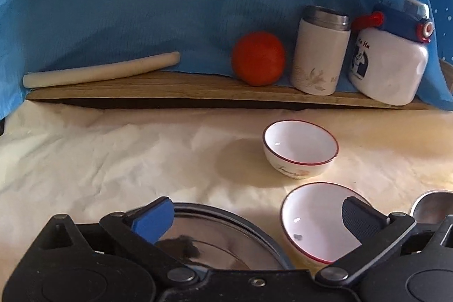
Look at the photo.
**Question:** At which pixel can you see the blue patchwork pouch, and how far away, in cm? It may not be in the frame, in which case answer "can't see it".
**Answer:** can't see it

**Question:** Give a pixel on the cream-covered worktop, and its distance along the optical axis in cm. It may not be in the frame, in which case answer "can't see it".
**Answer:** [114, 161], 27.5 centimeters

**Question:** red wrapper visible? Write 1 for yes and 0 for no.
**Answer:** 0

